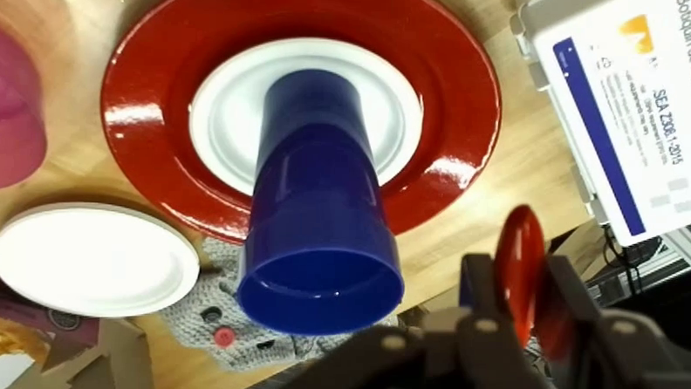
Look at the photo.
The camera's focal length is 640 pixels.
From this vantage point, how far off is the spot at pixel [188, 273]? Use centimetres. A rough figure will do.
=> Approximately 55 centimetres.
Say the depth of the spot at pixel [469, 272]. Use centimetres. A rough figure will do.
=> Approximately 15 centimetres.
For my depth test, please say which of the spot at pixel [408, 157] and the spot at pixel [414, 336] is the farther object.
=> The spot at pixel [408, 157].
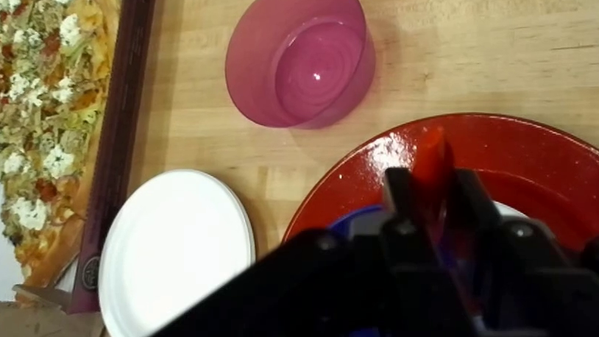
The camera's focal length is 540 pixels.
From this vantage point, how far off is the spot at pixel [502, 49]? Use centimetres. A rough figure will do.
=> Approximately 35 centimetres.
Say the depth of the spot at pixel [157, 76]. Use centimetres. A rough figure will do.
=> Approximately 53 centimetres.
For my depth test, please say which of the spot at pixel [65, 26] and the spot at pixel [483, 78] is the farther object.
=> The spot at pixel [65, 26].
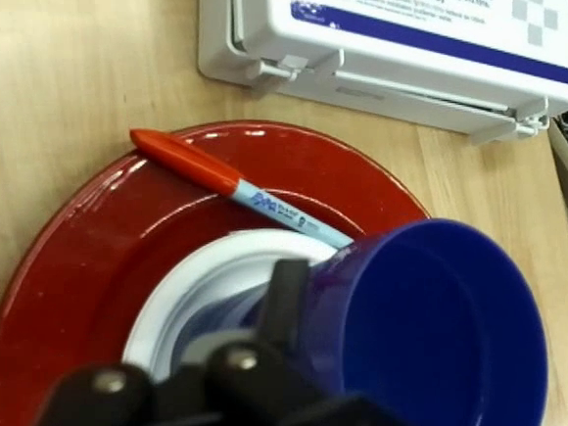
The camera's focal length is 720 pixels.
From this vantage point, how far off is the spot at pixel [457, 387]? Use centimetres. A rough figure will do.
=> Approximately 26 centimetres.
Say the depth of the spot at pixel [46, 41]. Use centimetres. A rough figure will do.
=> Approximately 33 centimetres.
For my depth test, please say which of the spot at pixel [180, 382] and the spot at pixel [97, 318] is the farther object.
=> The spot at pixel [97, 318].
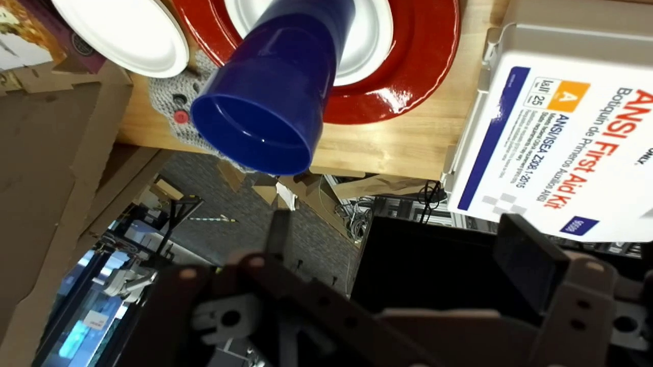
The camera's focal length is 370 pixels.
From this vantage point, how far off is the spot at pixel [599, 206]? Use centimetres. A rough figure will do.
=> Approximately 32 centimetres.
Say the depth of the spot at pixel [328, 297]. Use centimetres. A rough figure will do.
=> Approximately 9 centimetres.
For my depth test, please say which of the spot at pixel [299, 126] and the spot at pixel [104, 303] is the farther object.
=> The spot at pixel [104, 303].
